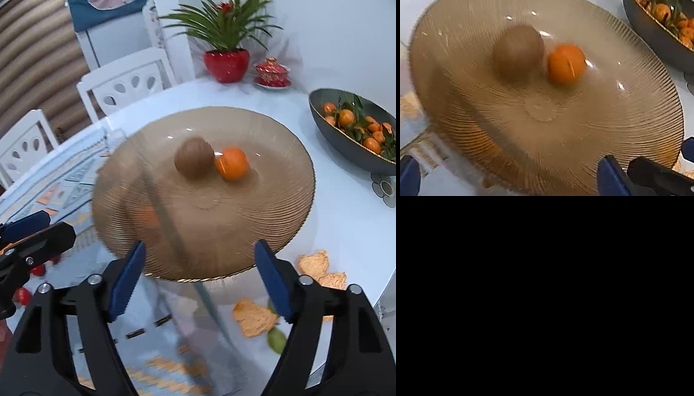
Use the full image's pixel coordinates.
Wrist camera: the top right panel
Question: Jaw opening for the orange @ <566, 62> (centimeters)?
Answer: 4.4 cm

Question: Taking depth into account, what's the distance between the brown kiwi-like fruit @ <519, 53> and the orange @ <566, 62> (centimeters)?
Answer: 5.5 cm

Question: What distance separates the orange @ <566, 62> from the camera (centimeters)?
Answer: 31.4 cm

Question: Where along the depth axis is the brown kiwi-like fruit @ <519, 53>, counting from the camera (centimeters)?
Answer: 30.0 cm

